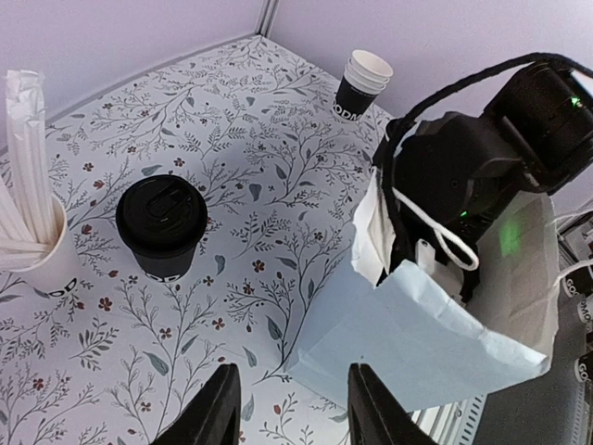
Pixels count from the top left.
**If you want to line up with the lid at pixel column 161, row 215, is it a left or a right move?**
left

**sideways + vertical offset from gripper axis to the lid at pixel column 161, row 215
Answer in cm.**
11.9 centimetres left, 2.5 centimetres down

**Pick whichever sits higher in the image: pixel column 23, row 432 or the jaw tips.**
the jaw tips

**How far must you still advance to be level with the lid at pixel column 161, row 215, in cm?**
17.9 centimetres

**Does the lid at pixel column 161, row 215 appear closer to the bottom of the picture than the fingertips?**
no

